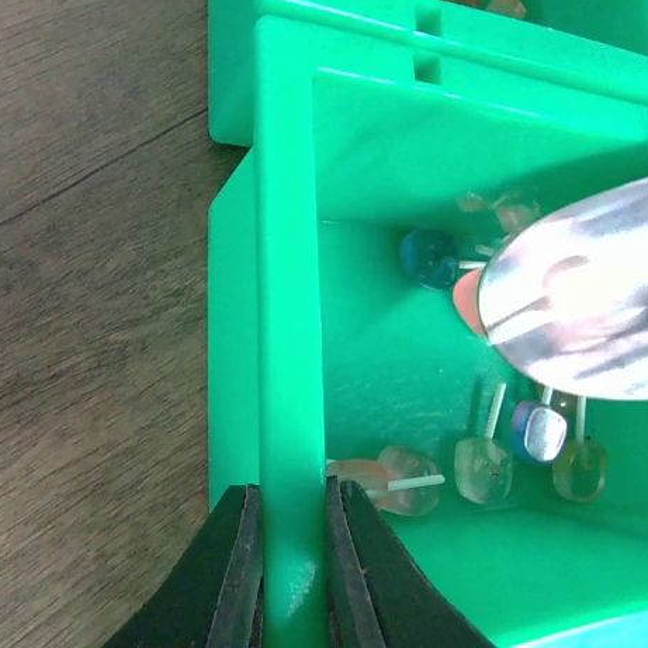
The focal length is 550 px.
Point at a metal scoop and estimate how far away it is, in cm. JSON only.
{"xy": [609, 300], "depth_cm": 13.8}
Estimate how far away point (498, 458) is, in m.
0.186
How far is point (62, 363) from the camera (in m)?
0.149
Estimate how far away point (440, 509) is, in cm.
18.1
